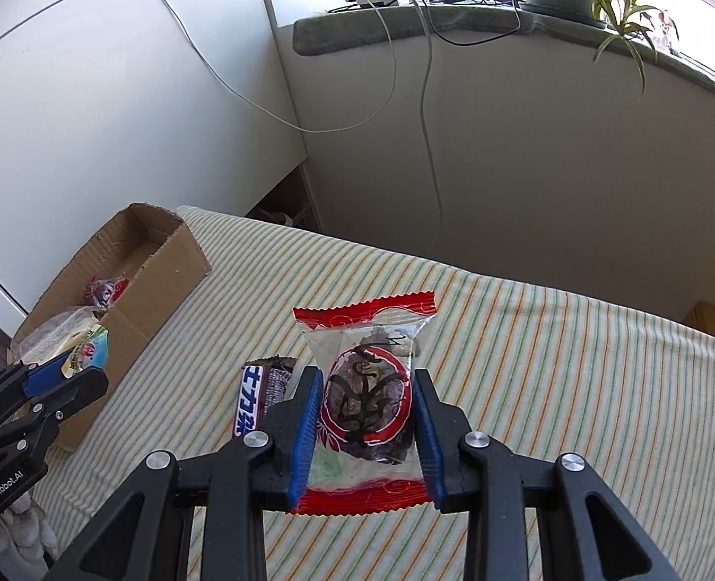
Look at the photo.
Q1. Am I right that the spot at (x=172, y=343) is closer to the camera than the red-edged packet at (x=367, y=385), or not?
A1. nope

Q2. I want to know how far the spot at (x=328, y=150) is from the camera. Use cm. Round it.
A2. 66 centimeters

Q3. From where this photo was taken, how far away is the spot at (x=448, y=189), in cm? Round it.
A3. 58 centimeters

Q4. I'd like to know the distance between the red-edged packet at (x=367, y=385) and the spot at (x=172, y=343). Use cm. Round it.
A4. 23 centimeters

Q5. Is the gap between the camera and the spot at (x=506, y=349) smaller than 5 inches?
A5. nope

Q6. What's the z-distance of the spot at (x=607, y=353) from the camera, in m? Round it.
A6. 0.18 meters

